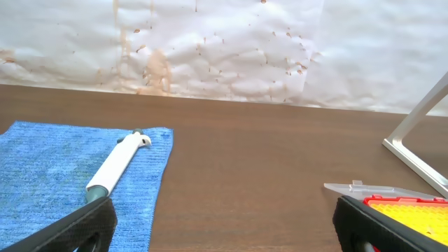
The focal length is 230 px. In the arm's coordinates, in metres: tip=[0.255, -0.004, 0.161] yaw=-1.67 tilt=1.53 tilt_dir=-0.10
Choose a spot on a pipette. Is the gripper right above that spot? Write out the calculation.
Pipette: at (115, 166)
Going straight down, the gripper lands: below the picture
Gap right in the picture ≈ -0.147 m
Gap up in the picture ≈ 0.182 m
Picture right, in the arm's axes = (cos(yaw), sin(yaw)) = (cos(-1.67), sin(-1.67)) = (-0.099, -0.995)
Picture up, in the arm's axes = (-sin(yaw), cos(yaw)) = (0.995, -0.099)
Move = gap right × picture right + gap up × picture up = -0.147 × (-0.099, -0.995) + 0.182 × (0.995, -0.099) = (0.196, 0.128) m
Goal = tip + move = (0.255, -0.004) + (0.196, 0.128) = (0.451, 0.124) m
Length of the move = √(0.196² + 0.128²) = 0.234 m
Lined up (within 0.02 m)? 0.234 ≥ 0.02, so no
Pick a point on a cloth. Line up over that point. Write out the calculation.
Cloth: at (42, 168)
Going straight down, the gripper lands: below the picture
Gap right in the picture ≈ -0.258 m
Gap up in the picture ≈ 0.178 m
Picture right, in the arm's axes = (cos(yaw), sin(yaw)) = (cos(-1.67), sin(-1.67)) = (-0.099, -0.995)
Picture up, in the arm's axes = (-sin(yaw), cos(yaw)) = (0.995, -0.099)
Move = gap right × picture right + gap up × picture up = -0.258 × (-0.099, -0.995) + 0.178 × (0.995, -0.099) = (0.203, 0.239) m
Goal = tip + move = (0.255, -0.004) + (0.203, 0.239) = (0.458, 0.235) m
Length of the move = √(0.203² + 0.239²) = 0.314 m
Lined up to begin with (within 0.02 m)? 0.314 ≥ 0.02, so no
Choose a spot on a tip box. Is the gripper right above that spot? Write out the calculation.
Tip box: at (402, 208)
Going straight down, the gripper lands: below the picture
Gap right in the picture ≈ 0.217 m
Gap up in the picture ≈ 0.128 m
Picture right, in the arm's axes = (cos(yaw), sin(yaw)) = (cos(-1.67), sin(-1.67)) = (-0.099, -0.995)
Picture up, in the arm's axes = (-sin(yaw), cos(yaw)) = (0.995, -0.099)
Move = gap right × picture right + gap up × picture up = 0.217 × (-0.099, -0.995) + 0.128 × (0.995, -0.099) = (0.106, -0.229) m
Goal = tip + move = (0.255, -0.004) + (0.106, -0.229) = (0.361, -0.233) m
Length of the move = √(0.106² + (-0.229)²) = 0.252 m
Lined up (within 0.02 m)? 0.252 ≥ 0.02, so no
